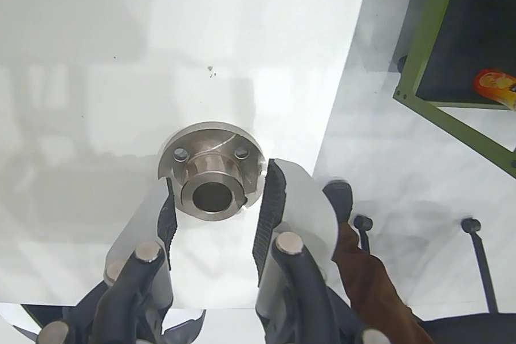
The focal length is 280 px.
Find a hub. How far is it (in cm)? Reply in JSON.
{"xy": [209, 173], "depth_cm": 12.2}
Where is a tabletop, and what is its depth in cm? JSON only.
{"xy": [95, 64], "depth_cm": 11.4}
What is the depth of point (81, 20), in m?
0.104
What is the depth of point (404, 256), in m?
1.150
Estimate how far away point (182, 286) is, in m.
0.208
